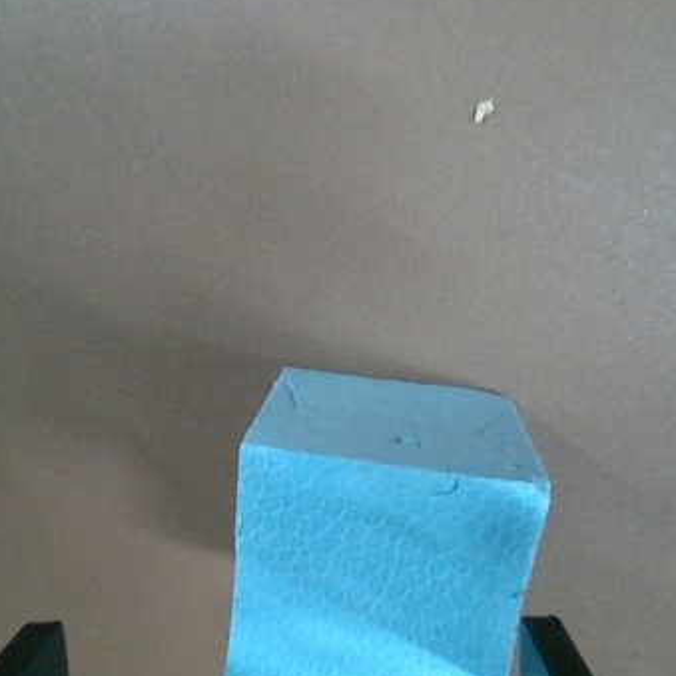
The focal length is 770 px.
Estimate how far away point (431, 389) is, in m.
0.193
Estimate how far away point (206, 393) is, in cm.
20.2
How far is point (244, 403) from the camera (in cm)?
20.1
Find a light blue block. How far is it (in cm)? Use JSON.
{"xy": [391, 497], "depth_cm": 14.5}
